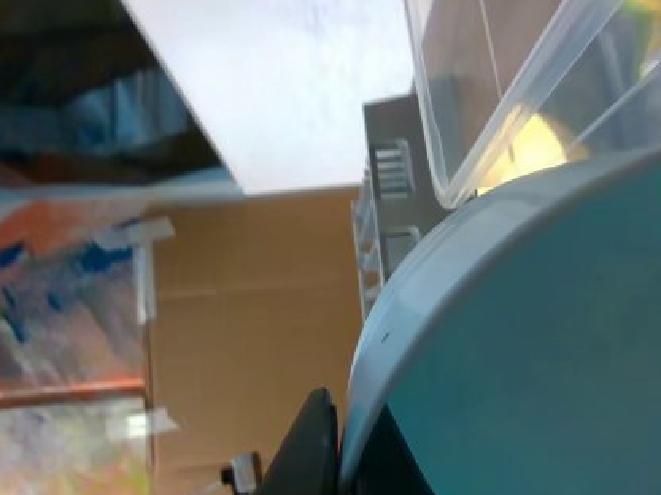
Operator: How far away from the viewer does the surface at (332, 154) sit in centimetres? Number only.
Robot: 102.7
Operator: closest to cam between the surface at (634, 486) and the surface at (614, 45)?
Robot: surface at (634, 486)
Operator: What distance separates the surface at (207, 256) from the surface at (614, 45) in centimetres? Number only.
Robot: 107.6
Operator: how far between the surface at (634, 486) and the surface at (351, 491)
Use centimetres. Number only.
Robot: 9.8
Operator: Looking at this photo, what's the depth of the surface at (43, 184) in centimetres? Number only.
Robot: 127.1
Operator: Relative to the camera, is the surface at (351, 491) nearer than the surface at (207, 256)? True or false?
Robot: True.
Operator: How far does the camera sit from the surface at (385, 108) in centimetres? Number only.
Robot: 55.6
